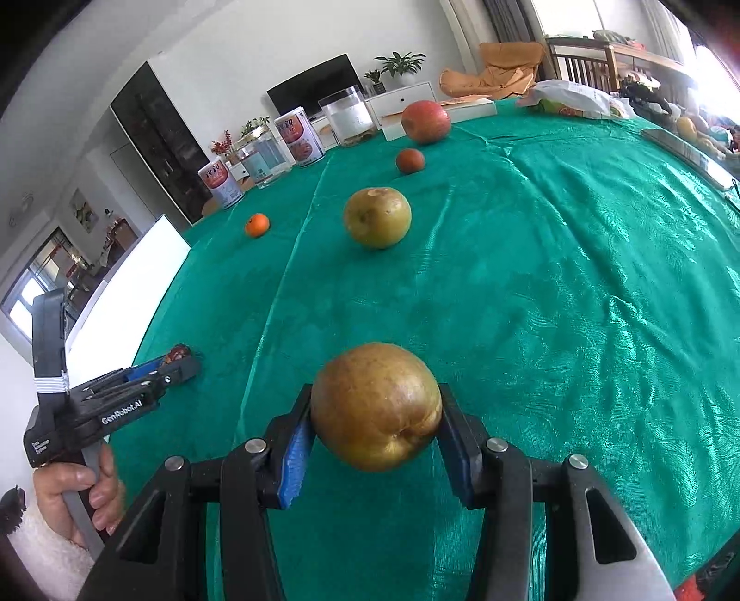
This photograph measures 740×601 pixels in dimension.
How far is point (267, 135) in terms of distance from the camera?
473mm

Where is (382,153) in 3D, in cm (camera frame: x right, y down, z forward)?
(1.2, -24.8, 38.0)

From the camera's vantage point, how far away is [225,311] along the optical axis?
0.26 metres

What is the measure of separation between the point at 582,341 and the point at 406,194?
213 mm

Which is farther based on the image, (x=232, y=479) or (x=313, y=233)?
(x=313, y=233)

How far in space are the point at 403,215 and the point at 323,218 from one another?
0.14m

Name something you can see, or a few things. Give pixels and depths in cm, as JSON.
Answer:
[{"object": "brown pear", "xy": [376, 407], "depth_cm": 8.3}]

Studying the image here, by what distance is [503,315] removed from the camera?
0.14 meters

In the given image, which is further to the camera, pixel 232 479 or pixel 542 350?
pixel 542 350

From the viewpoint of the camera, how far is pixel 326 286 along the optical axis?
21.3 cm

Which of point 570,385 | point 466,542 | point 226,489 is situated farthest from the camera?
point 570,385

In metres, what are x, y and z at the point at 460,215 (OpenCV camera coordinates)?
(0.068, -0.081, 0.208)

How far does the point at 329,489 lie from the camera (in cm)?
11.6

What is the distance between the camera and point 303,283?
0.23 m

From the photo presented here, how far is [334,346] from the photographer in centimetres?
17.2

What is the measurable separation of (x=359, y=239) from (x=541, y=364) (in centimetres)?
14.8

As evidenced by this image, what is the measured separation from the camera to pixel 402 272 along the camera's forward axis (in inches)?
7.52

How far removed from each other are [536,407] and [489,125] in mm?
412
